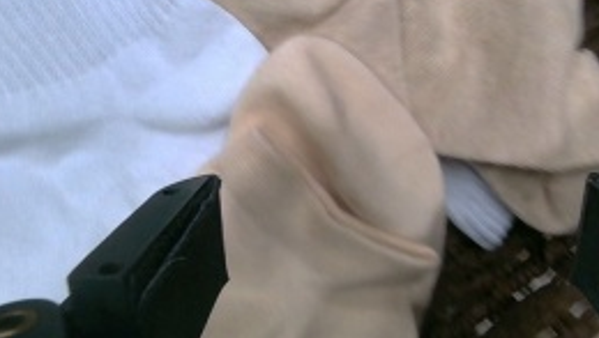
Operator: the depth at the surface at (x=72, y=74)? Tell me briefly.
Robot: It's 14.3 cm away.
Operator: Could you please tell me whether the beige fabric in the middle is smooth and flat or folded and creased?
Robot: Folded and creased
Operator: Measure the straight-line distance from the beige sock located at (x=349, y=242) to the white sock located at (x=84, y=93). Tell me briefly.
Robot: About 8.5 cm, straight-line.
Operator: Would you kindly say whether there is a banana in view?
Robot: No, there isn't
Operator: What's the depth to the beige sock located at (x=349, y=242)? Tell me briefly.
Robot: The camera is 14.3 cm from the beige sock located at (x=349, y=242).
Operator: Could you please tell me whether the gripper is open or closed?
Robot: It is open
